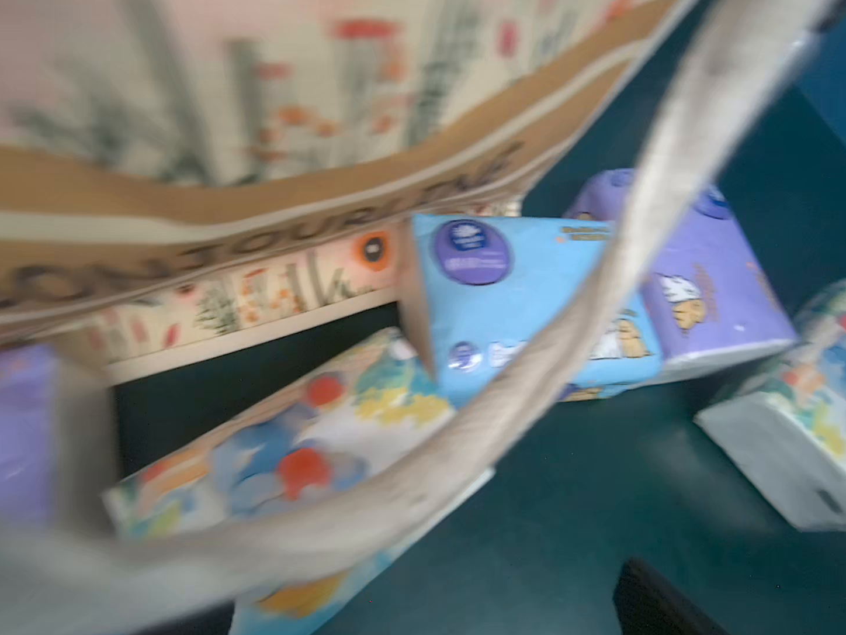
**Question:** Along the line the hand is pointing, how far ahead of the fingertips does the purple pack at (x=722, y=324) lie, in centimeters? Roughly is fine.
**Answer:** 15cm

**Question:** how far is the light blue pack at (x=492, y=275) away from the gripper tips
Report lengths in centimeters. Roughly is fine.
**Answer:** 14cm

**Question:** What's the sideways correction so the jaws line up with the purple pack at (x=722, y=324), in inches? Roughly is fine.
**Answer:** right: 7in

